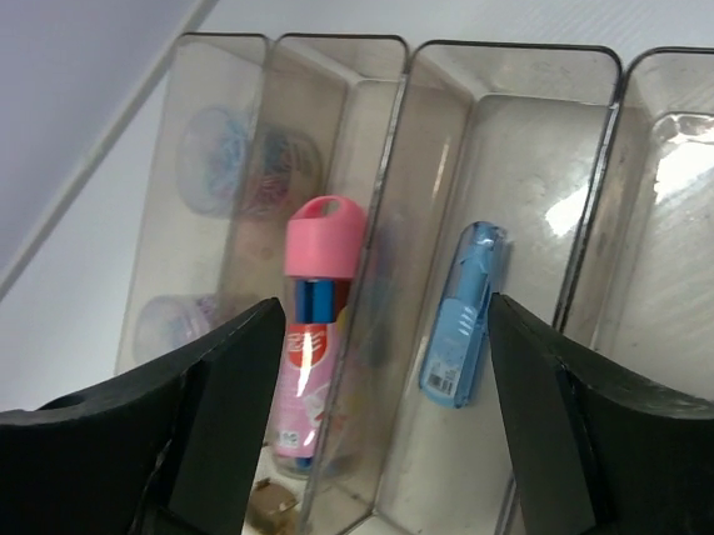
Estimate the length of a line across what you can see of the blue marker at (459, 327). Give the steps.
Physical size: about 8.3 cm
Opposite edges: (440, 404), (485, 223)
Size in pixels = sqrt((485 - 440)^2 + (404 - 223)^2) = 187 px
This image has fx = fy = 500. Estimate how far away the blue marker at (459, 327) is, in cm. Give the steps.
Distance = focal length * physical size / size in pixels = 500 * 8.3 / 187 = 22.2 cm
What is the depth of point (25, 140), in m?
0.425
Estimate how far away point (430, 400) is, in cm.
24.2
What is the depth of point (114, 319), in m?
0.393
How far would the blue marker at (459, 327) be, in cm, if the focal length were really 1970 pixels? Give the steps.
Distance = focal length * physical size / size in pixels = 1970 * 8.3 / 187 = 87.4 cm
